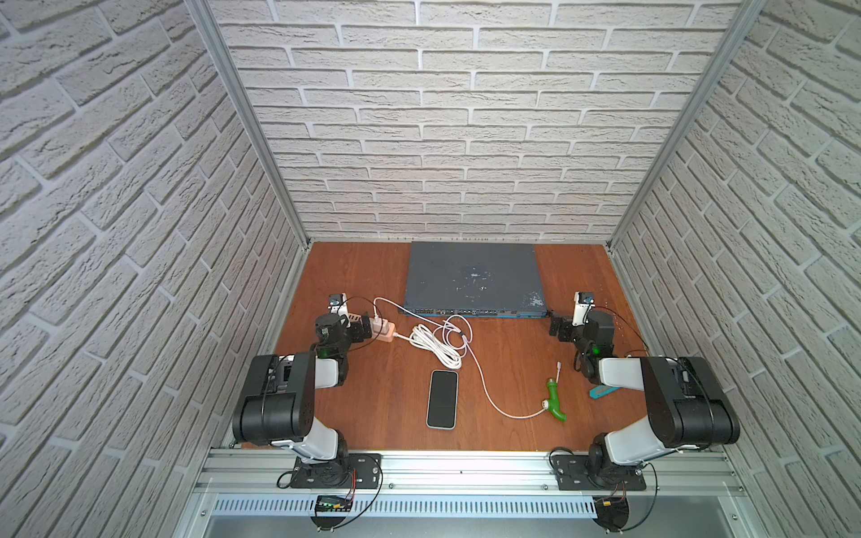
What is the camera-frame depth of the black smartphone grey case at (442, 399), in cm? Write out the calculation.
True size ≈ 15.0 cm
Edges: (441, 429), (444, 369)
Size in the image = √((444 − 441)² + (429 − 369)²) = 60 px
Focal length ≈ 320 px
Distance = focal length × true size / size in the image = 320 × 15.0 / 60 = 80.0 cm
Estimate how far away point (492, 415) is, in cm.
84.1
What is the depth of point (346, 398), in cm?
86.6
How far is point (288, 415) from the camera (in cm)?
45.1
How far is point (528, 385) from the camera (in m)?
0.892
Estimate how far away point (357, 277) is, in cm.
112.4
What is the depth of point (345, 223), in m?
1.208
